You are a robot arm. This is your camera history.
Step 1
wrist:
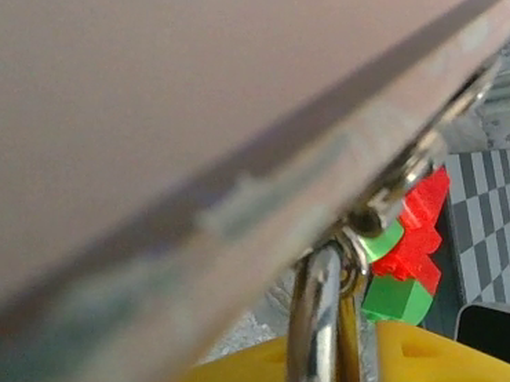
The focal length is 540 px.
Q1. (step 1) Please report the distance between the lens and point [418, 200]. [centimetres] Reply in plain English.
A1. Measured from the camera, point [418, 200] is 31.9 cm away.

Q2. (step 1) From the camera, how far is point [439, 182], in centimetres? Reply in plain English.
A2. The depth of point [439, 182] is 35.3 cm.

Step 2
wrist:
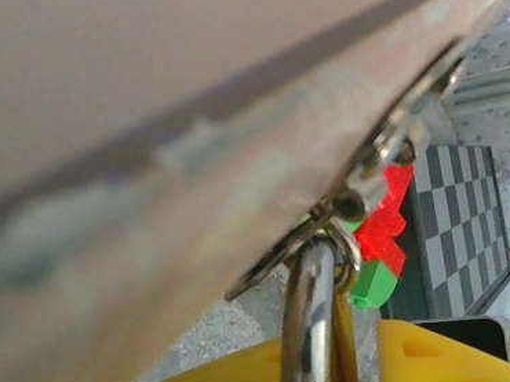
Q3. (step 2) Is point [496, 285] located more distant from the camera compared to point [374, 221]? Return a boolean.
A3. true

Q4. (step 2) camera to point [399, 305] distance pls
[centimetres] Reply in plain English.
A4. The distance between the lens and point [399, 305] is 43.2 cm.

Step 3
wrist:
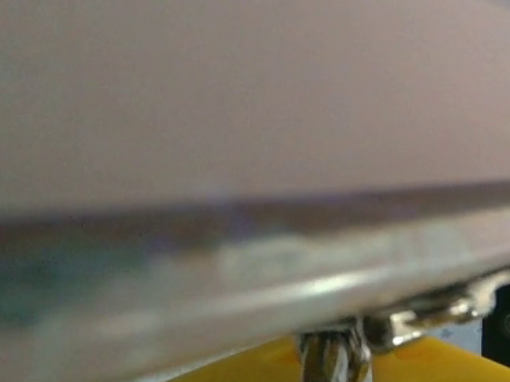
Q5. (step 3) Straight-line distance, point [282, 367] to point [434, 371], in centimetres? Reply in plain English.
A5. The distance separating point [282, 367] and point [434, 371] is roughly 2.0 cm.

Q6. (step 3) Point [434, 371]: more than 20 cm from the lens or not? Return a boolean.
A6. false

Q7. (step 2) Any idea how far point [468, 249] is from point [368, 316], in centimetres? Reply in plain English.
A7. The distance separating point [468, 249] and point [368, 316] is roughly 17.6 cm.

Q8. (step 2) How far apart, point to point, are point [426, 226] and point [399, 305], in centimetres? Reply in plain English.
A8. The direct distance between point [426, 226] and point [399, 305] works out to 6.8 cm.

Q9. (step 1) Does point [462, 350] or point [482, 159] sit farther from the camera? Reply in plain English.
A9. From the camera's viewpoint, the farther of point [462, 350] and point [482, 159] is point [482, 159].

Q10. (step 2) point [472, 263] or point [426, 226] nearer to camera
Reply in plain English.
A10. Of point [472, 263] and point [426, 226], the shallower in depth is point [426, 226].

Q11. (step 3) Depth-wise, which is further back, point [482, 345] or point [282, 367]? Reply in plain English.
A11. Of point [482, 345] and point [282, 367], the camera is farther from point [482, 345].

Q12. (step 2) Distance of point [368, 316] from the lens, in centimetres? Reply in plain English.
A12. The distance from the camera to point [368, 316] is 42.1 cm.

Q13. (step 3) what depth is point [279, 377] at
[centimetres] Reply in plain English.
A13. The camera's distance to point [279, 377] comes out to 7.4 cm.

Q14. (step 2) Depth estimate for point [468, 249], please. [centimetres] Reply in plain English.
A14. Measured from the camera, point [468, 249] is 53.5 cm away.

